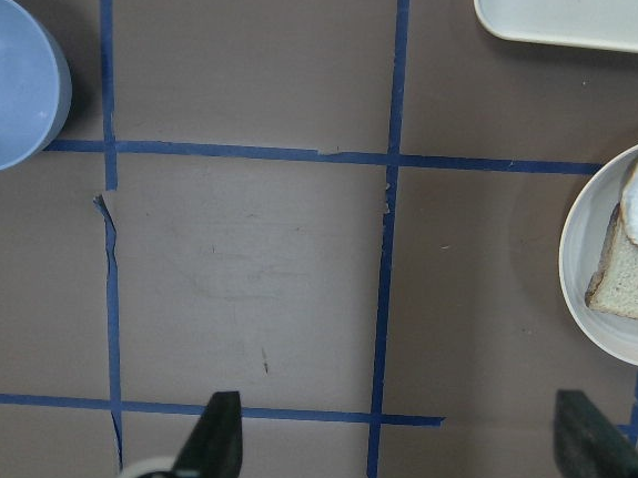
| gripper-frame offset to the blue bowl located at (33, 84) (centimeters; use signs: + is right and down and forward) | [-27.6, -13.7, 27.4] |
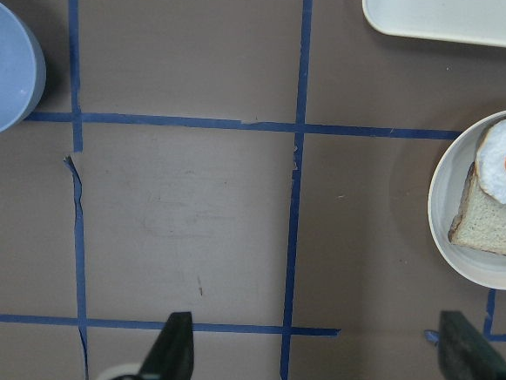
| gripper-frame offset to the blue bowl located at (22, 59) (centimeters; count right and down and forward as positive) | [-28.0, -14.8, 26.8] |
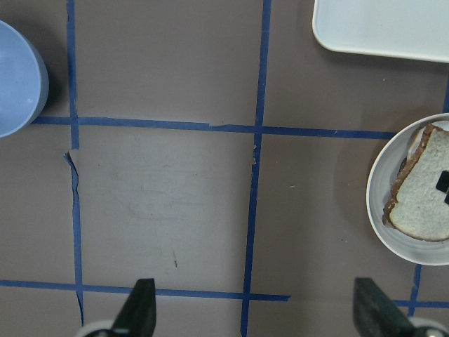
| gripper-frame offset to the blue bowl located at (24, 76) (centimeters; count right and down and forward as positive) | [-26.7, -14.5, 26.0] |
